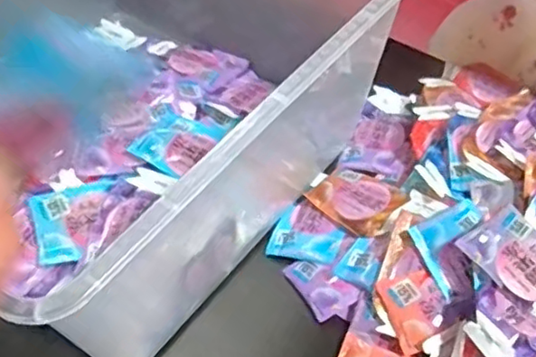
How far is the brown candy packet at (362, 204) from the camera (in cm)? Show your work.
Opposite edges: (324, 175), (383, 224)
True span ≈ 5.2 cm
Span in pixels = √((383 - 324)² + (224 - 175)²) = 77 px
Focal length ≈ 620 px
Distance = focal length × true span / span in pixels = 620 × 5.2 / 77 = 41.9 cm
